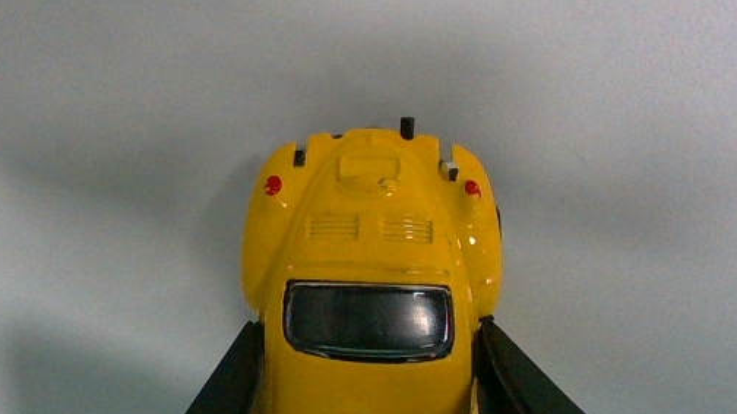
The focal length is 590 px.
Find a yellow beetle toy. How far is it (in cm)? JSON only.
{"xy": [369, 331], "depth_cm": 8.6}
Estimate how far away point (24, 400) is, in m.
0.204
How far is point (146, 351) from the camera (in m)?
0.171
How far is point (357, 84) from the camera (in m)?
0.113
